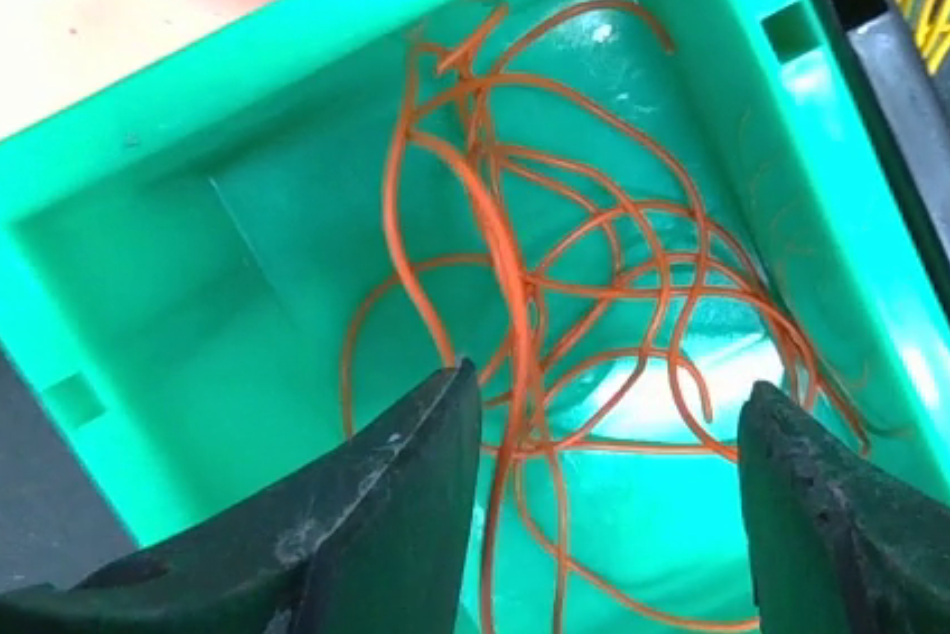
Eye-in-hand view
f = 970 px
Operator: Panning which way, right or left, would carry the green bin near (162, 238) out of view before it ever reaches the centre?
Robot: Right
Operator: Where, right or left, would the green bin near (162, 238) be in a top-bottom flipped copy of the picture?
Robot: Left
